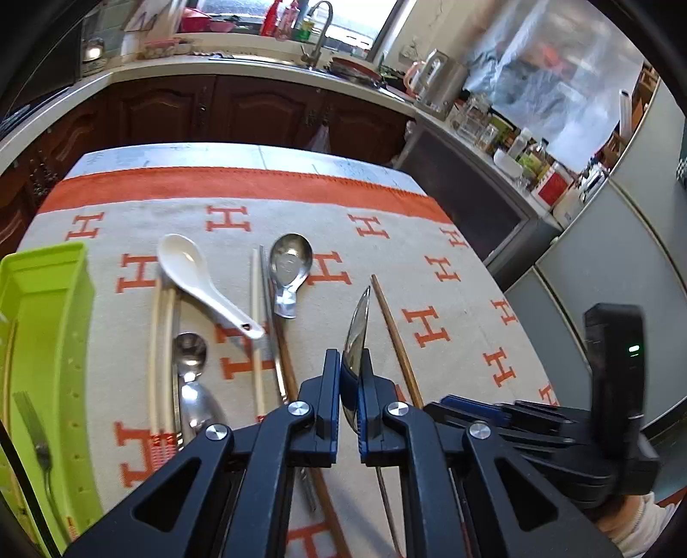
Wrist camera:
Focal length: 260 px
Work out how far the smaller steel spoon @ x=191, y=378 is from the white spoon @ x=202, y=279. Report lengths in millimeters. 85 millimeters
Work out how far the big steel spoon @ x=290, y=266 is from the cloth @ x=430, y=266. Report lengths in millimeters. 187 millimeters
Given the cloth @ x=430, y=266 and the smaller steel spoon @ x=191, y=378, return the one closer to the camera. the smaller steel spoon
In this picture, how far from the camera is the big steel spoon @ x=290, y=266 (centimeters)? 24.5 centimeters
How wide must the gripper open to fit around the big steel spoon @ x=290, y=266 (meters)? 0.034 meters
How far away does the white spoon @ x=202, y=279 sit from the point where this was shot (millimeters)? 200 millimeters
